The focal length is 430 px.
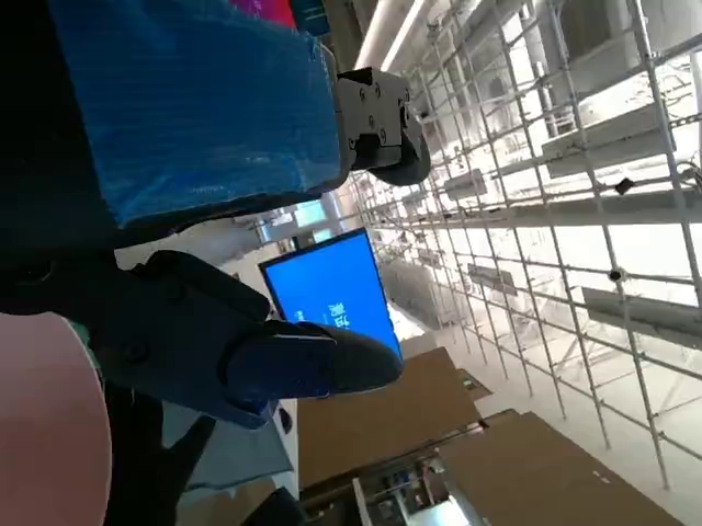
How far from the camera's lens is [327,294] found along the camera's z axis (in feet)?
4.840

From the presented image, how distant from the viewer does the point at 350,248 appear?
146.5 centimetres

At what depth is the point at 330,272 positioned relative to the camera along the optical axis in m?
1.464

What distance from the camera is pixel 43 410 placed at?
289 mm

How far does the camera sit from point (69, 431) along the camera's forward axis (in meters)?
0.291

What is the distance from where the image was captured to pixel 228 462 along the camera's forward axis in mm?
1133

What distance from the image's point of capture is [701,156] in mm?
2156

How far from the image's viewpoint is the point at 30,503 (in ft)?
0.870

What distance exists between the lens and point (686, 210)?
2266mm
